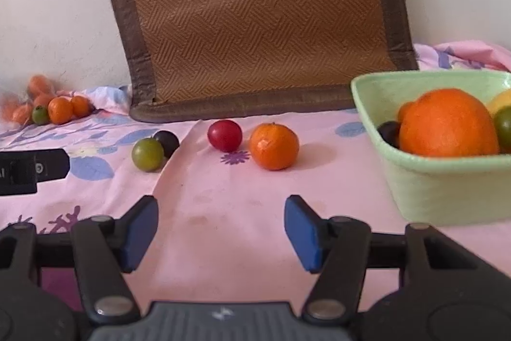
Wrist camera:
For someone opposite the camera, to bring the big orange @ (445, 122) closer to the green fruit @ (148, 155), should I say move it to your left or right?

Right.

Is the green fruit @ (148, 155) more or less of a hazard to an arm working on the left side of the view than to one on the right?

More.

